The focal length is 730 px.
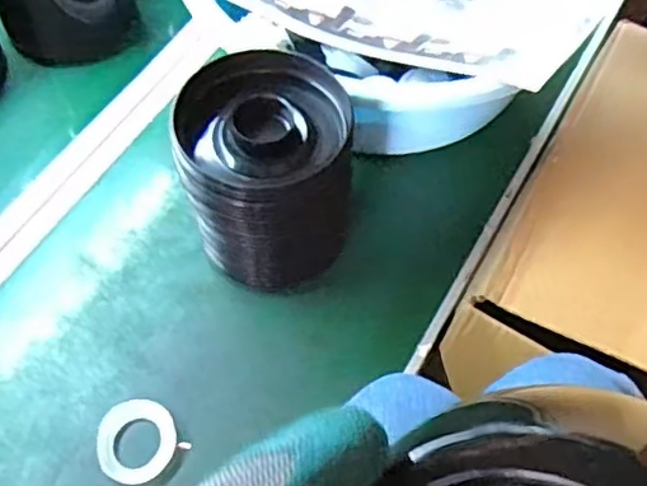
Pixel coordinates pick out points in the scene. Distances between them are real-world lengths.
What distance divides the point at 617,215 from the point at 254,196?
323 mm

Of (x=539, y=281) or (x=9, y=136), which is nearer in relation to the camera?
(x=539, y=281)

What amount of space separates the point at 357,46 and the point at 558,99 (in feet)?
0.747

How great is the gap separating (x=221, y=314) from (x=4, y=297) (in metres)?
0.182

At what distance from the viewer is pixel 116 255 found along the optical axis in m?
0.632

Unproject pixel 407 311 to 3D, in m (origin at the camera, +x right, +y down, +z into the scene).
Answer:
(0.078, 0.064, 0.662)

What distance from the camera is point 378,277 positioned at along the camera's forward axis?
660 mm

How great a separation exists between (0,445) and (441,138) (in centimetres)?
43.0

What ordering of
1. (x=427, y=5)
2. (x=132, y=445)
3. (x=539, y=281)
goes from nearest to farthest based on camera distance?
(x=132, y=445) → (x=539, y=281) → (x=427, y=5)

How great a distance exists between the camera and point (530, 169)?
692 mm

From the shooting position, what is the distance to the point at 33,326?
59.6cm

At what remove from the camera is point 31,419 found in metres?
0.555

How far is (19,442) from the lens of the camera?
54.4 centimetres

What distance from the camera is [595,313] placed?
580 mm

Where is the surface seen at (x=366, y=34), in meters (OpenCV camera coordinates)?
(0.040, -0.182, 0.662)

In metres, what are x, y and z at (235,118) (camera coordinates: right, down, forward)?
(-0.061, -0.085, 0.521)

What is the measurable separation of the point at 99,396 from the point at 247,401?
0.114m

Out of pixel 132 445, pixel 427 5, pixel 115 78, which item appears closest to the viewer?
pixel 132 445

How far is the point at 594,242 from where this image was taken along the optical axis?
614 millimetres

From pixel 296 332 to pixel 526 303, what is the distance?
0.194m

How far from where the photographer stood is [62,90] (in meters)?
0.754

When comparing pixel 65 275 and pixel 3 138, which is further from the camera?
pixel 3 138
